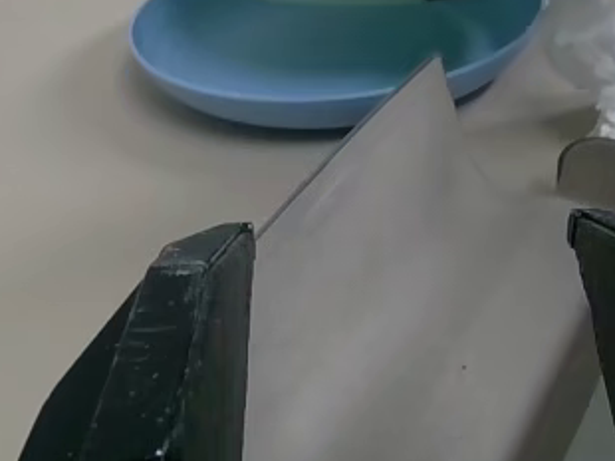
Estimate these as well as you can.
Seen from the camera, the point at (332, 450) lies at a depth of 19.5 cm.
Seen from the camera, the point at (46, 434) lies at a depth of 6.6 cm.
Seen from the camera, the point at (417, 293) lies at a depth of 23.0 cm.
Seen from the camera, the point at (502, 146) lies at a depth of 28.5 cm.
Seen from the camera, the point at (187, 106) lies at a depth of 33.9 cm.
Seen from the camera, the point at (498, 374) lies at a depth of 20.5 cm.
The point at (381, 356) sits 21.5 cm from the camera.
